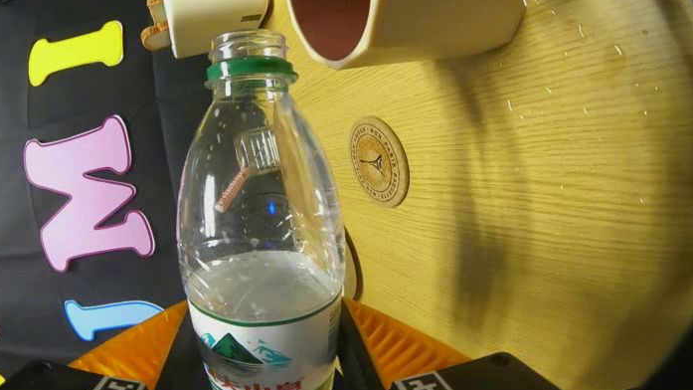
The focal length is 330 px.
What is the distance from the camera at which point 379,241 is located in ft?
1.145

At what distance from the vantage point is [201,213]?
3.74 inches

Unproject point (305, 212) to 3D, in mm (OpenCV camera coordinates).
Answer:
(-13, 6, 103)

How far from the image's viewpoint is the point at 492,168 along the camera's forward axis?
0.623 feet

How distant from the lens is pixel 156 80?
2.004ft

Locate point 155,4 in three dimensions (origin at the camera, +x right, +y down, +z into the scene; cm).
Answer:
(-28.4, -34.7, 36.3)

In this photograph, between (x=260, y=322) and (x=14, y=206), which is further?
(x=14, y=206)

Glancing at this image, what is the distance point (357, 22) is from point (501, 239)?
16.8 cm

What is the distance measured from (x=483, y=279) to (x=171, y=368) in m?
0.207

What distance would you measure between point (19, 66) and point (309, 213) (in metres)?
0.989

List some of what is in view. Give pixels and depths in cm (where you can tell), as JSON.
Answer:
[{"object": "round pale wooden counter", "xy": [573, 198]}, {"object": "small cream toaster-shaped box", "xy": [213, 3], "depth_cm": 33.8}, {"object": "dark printed emblem", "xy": [379, 162], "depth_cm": 30.8}]

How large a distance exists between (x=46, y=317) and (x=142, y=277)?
1.094ft

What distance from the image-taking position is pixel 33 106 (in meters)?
0.489

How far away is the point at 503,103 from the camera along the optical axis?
0.165 metres

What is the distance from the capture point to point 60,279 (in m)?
0.513

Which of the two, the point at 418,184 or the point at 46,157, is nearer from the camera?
the point at 418,184

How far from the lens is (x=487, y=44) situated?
0.127 metres

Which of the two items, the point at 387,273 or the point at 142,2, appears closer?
the point at 387,273
